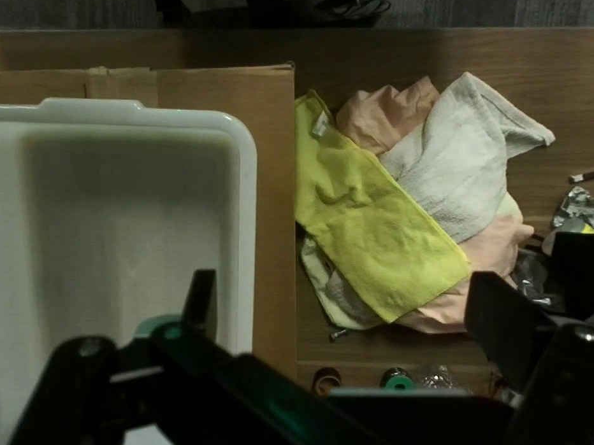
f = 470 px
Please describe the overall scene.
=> A wooden surface is seen from above, with a white plastic tub resting on cardboard at the left and a heap of yellow, white and peach cloths beside it. Several small items lie near the right and lower edges. Dark gripper parts occupy the lower part of the view.
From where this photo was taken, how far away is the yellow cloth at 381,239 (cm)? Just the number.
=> 70.9
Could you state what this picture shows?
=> The picture shows a robotic gripper above a wooden surface that holds a white tub, a pile of coloured cloths and assorted small objects.
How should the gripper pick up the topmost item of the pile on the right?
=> It should pinch a loose edge or fold of the fabric and lift it gently upwards.
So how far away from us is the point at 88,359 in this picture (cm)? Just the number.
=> 9.9
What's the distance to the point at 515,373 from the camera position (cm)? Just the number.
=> 13.8
